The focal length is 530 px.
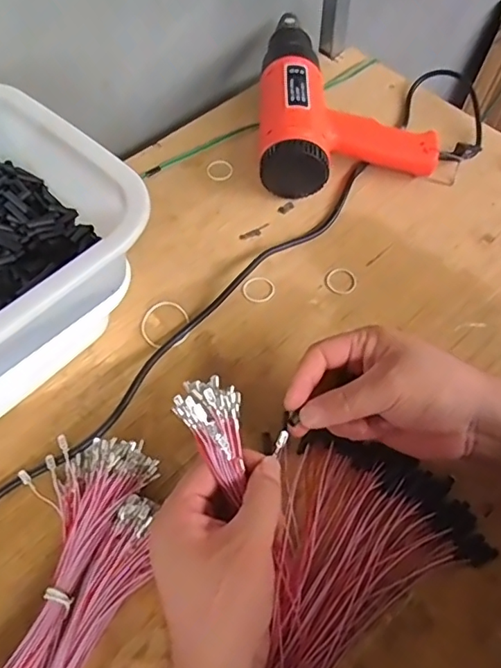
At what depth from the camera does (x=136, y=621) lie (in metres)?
0.376

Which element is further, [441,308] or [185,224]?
[185,224]

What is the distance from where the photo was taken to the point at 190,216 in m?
0.553

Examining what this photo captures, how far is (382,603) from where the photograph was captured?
1.224ft

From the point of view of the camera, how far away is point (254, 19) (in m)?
0.652

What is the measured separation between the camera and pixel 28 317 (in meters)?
0.355

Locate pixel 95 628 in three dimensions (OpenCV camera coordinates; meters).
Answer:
(-0.100, 0.191, 0.363)

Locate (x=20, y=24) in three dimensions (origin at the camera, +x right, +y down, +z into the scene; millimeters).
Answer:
(-223, -300, 513)

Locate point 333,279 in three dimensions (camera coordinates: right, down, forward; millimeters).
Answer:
(80, -53, 508)

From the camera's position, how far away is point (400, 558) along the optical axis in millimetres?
383

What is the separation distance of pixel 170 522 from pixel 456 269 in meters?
0.355

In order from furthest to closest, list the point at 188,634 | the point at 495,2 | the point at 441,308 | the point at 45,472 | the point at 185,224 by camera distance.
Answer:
the point at 495,2 > the point at 185,224 > the point at 441,308 > the point at 45,472 > the point at 188,634

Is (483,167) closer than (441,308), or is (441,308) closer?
(441,308)

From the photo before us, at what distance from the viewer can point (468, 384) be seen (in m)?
0.355

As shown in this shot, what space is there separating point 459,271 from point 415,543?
25.8 cm

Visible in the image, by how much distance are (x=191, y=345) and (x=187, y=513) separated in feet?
0.587

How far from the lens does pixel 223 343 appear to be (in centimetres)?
47.8

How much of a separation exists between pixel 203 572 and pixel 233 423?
0.088 metres

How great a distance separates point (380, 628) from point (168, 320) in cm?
29.3

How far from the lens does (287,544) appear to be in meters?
0.388

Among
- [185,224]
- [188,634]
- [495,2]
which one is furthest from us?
[495,2]

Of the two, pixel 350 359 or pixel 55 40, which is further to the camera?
pixel 55 40

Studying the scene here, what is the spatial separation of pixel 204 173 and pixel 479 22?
3.374 ft
